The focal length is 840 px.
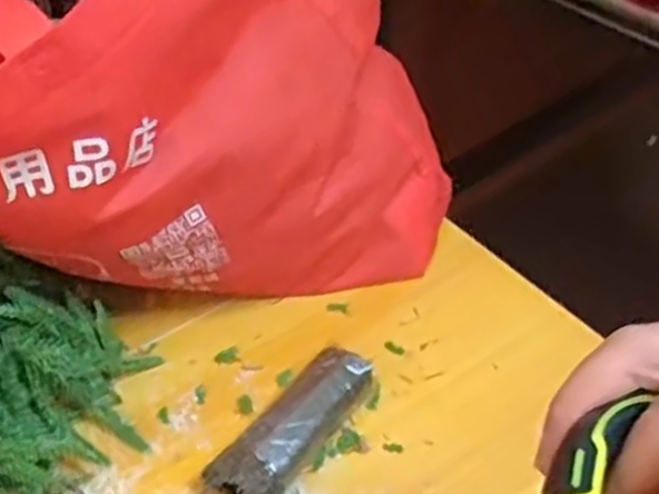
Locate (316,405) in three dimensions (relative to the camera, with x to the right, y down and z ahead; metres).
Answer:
(-0.007, 0.085, 0.444)

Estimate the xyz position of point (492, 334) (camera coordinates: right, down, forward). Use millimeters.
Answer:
(98, 53, 512)

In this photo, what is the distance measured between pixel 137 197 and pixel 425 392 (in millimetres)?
198

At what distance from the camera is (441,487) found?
1.431ft

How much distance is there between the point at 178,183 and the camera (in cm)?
42.9

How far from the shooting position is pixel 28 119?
35.5 centimetres

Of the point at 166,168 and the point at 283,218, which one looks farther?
the point at 283,218

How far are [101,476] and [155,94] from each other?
8.00 inches

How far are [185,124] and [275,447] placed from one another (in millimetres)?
171

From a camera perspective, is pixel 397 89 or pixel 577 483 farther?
pixel 397 89

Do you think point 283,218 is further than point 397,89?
No

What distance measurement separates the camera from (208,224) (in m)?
0.450

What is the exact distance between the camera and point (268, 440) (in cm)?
42.4

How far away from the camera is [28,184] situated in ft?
1.240

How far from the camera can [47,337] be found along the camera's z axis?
45.2cm

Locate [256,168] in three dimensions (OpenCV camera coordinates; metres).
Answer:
(-0.040, -0.042, 0.453)

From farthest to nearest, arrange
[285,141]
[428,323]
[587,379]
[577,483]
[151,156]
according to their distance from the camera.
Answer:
[428,323]
[285,141]
[151,156]
[587,379]
[577,483]

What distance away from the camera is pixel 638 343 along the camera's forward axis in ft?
0.809

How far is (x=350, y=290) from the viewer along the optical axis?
0.536 metres

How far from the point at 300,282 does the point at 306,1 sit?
16.7 cm

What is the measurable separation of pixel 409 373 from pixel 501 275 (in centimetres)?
9.9

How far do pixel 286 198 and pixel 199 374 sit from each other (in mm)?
117

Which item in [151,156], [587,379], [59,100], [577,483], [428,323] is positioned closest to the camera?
[577,483]
